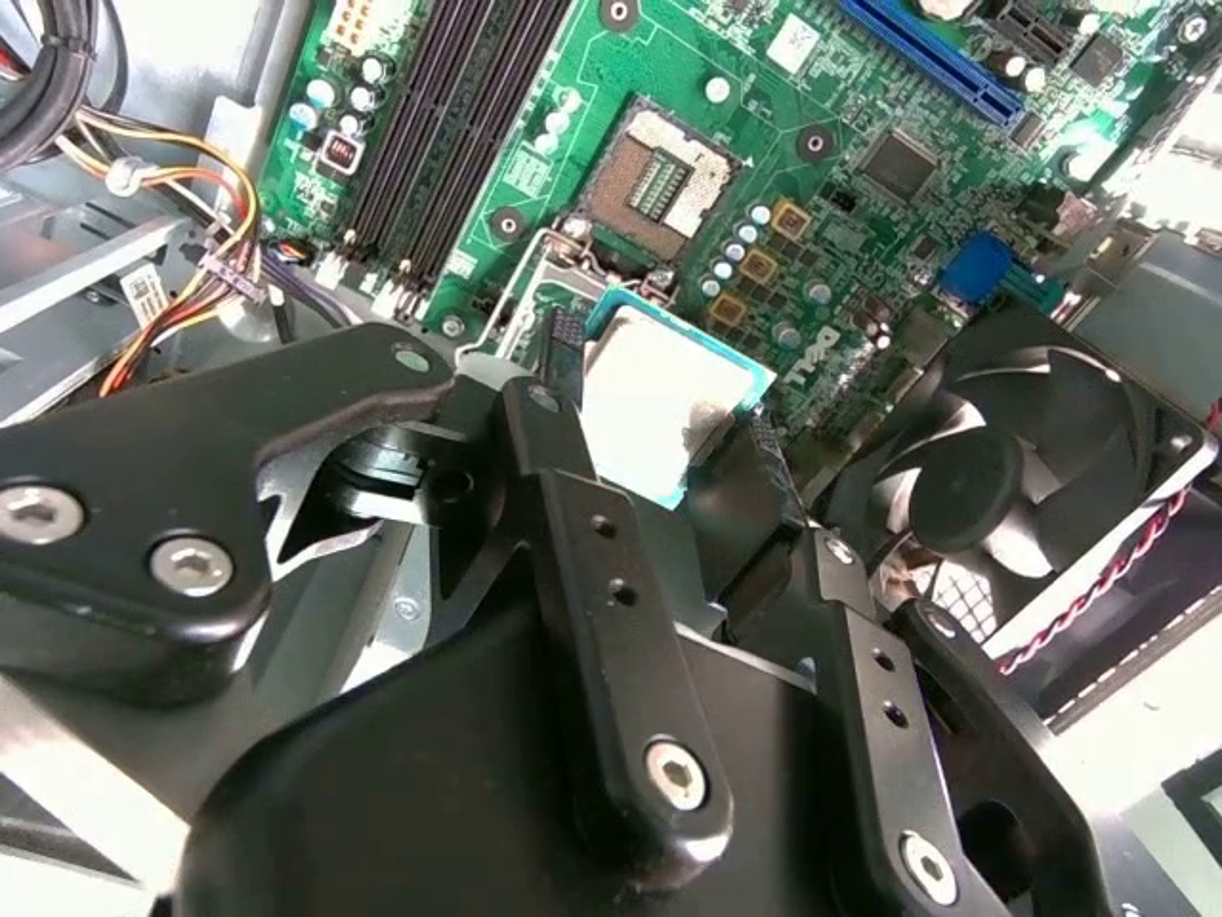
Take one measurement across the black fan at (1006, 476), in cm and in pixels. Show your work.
True size ≈ 6.1 cm
Edge pixels: (941, 554), (1103, 361)
Size in pixels = √((1103 − 941)² + (554 − 361)²) = 252 px
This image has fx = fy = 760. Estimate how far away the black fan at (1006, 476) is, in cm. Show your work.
Distance from the camera = focal length × true size / size in pixels = 760 × 6.1 / 252 = 18.4 cm
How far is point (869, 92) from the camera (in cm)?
23.9
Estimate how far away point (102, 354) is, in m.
0.249
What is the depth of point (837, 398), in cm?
29.4
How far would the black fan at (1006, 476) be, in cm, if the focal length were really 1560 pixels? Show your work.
Distance from the camera = focal length × true size / size in pixels = 1560 × 6.1 / 252 = 37.8 cm
